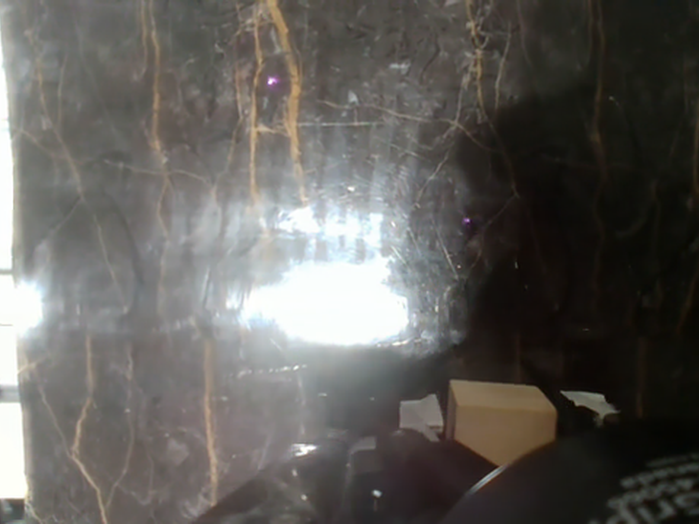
distance from the spot at pixel 538,268 to the spot at pixel 324,435? [meters]
Answer: 0.093 meters.
In this photo, does the spot at pixel 545,299 lie less than 0.12 meters from the point the shot was taken from?
Answer: No.
i need the depth for the spot at pixel 653,221
[meters]
Answer: 0.215 meters.
I'd like the distance from the camera to the spot at pixel 166,345. [meters]
Answer: 0.230 meters.
